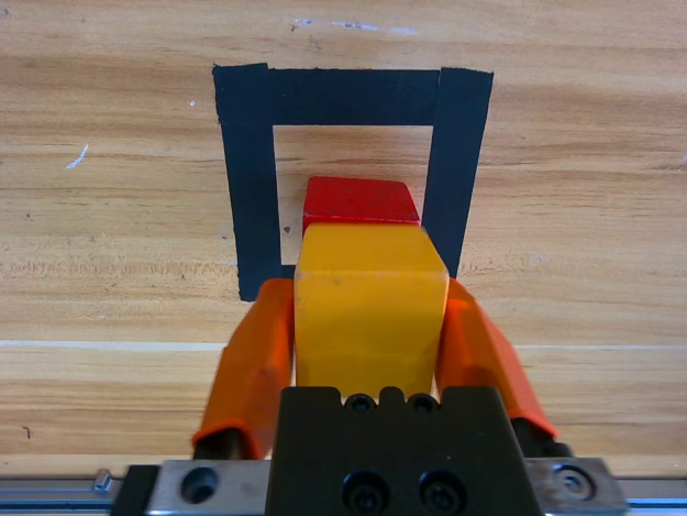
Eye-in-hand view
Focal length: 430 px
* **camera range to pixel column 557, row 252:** 19.7 centimeters.
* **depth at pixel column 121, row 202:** 18.2 centimeters.
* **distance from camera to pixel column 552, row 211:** 18.6 centimeters.
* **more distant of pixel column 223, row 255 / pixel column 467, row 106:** Pixel column 223, row 255.
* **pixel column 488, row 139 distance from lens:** 17.1 centimeters.
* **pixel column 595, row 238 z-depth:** 19.3 centimeters.
